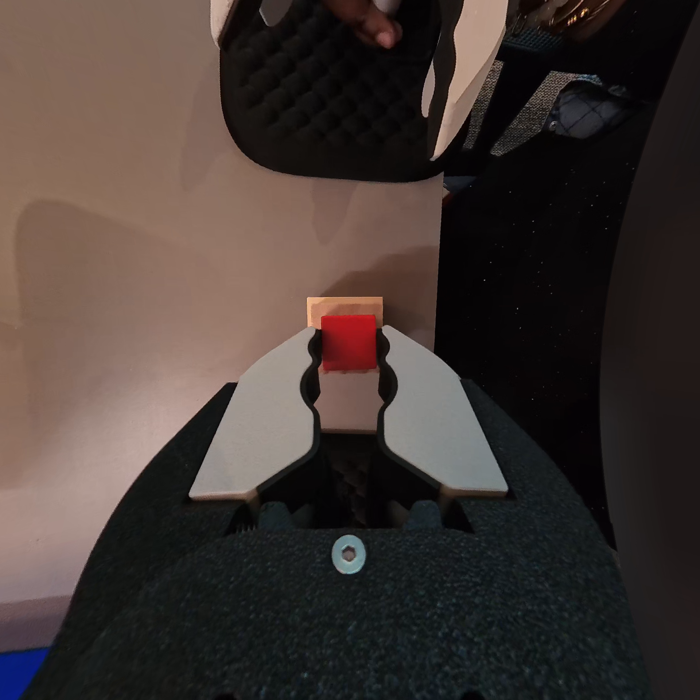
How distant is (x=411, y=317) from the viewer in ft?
0.82

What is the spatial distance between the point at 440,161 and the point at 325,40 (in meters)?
0.11

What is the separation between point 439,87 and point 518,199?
6.58 inches

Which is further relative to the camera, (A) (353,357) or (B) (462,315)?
(B) (462,315)

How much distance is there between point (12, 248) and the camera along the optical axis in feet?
0.73

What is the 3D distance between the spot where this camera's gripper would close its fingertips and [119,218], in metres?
0.22

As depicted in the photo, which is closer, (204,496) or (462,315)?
(204,496)

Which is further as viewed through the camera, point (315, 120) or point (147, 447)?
point (147, 447)

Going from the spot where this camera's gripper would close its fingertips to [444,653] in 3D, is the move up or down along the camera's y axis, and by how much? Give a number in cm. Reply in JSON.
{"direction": "down", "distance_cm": 4.9}

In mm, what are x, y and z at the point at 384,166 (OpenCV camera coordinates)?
(26, -138, 222)

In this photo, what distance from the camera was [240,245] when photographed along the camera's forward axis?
23.5 centimetres

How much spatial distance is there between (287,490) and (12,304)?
0.30m

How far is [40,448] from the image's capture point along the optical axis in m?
0.24

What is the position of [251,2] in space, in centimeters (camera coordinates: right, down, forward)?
(-4.1, -14.3, 12.1)

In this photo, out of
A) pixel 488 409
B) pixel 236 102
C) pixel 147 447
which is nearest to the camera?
pixel 488 409

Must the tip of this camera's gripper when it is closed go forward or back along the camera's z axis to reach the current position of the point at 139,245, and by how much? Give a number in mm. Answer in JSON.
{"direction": "forward", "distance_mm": 85}

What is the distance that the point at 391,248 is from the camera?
9.55 inches

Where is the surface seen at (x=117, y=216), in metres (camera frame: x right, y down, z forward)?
(-0.179, -0.103, 0.226)

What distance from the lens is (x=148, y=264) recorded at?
9.11 inches

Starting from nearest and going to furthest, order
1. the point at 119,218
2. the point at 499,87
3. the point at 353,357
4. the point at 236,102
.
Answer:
1. the point at 353,357
2. the point at 236,102
3. the point at 119,218
4. the point at 499,87

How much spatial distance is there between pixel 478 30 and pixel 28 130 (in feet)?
1.00

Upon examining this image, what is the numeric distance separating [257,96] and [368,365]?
8.31 inches

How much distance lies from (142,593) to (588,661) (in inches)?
2.58

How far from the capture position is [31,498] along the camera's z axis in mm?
245

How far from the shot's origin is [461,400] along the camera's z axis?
0.09 meters

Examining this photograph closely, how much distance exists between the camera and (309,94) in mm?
208

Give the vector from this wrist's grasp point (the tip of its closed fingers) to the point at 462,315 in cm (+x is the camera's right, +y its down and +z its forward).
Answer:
(10.0, -2.2, 11.5)
